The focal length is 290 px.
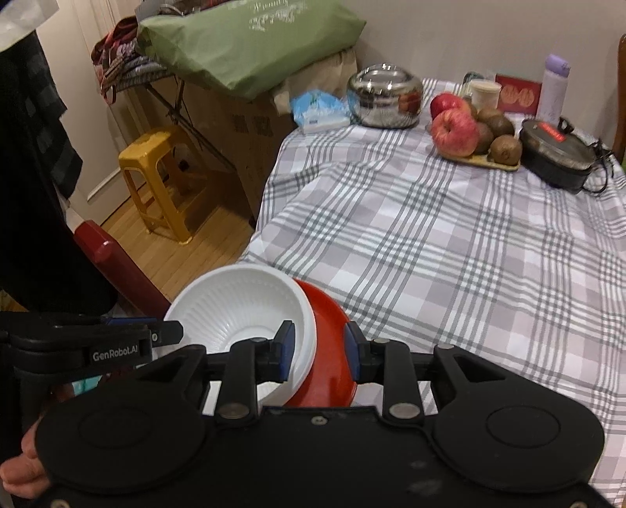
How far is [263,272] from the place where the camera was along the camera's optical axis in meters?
0.242

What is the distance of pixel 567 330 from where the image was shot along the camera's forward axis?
23.1 cm

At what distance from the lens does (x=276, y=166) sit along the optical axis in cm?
51.7

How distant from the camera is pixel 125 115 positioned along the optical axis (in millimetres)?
1393

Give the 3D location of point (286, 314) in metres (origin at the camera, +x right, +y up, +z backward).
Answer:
(-0.029, -0.048, -0.244)

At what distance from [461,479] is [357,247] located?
0.318 m

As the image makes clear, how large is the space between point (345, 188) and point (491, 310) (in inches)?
10.01

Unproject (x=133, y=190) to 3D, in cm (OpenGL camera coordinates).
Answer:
(-92.9, 33.3, -119.9)

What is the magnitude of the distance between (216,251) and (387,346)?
3.991 ft

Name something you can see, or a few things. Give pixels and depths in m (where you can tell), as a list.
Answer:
- red bowl (329, 352): 0.269 m
- white bowl (243, 309): 0.262 m
- yellow stool (157, 180): 1.050 m
- purple bottle (554, 88)

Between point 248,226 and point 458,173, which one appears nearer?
point 458,173

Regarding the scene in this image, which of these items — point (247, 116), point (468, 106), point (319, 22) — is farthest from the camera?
point (247, 116)

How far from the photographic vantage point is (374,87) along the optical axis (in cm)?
47.4

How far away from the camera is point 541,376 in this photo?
0.700 ft

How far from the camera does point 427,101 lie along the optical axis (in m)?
0.611

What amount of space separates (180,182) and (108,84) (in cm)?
72.2

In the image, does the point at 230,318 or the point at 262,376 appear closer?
the point at 262,376

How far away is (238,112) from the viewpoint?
0.730 metres
